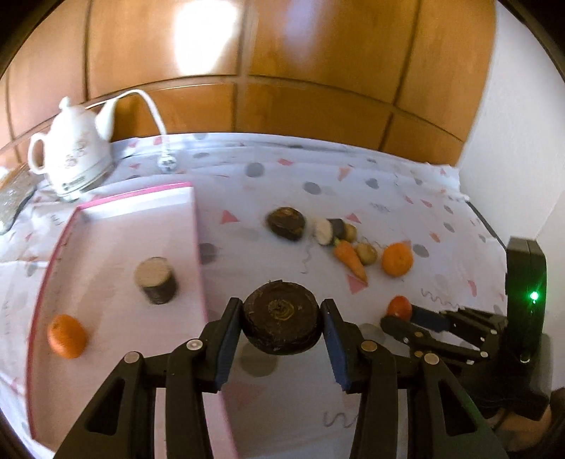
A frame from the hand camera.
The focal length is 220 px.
Question: How far is it from the orange seen at (397,255) over to the pink-rimmed tray seen at (108,234)? (in mm)
Answer: 352

Question: Does a 100 millimeters opening suffice to grasp the dark round fruit seen at (281,317) across its width?
Answer: Yes.

Question: What's the camera's distance to the dark round fruit seen at (281,317)? (in mm)
Answer: 104

